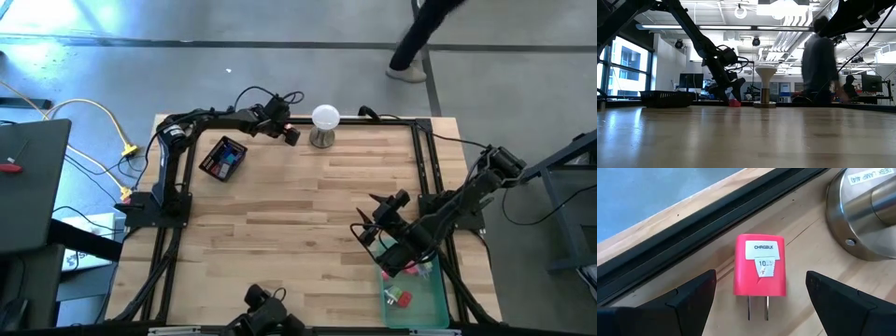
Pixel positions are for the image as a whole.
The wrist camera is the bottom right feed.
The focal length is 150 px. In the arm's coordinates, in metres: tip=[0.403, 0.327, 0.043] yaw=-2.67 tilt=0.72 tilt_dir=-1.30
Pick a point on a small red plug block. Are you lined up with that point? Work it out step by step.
Small red plug block: at (759, 266)
Spot straight below the gripper: (761, 279)
Gap right in the image ≈ -0.007 m
Gap up in the image ≈ 0.004 m
Image right, in the arm's axes = (cos(yaw), sin(yaw)) = (cos(-2.67), sin(-2.67)) = (-0.891, -0.454)
Image up, in the arm's axes = (-sin(yaw), cos(yaw)) = (0.454, -0.891)
Move = gap right × image right + gap up × image up = -0.007 × (-0.891, -0.454) + 0.004 × (0.454, -0.891) = (0.008, 0.000) m
Target = tip + move = (0.403, 0.327) + (0.008, 0.000) = (0.411, 0.327) m
Distance to move = √(0.008² + 0.000²) = 0.008 m
Lined up (within 0.02 m)? 0.008 < 0.02, so yes
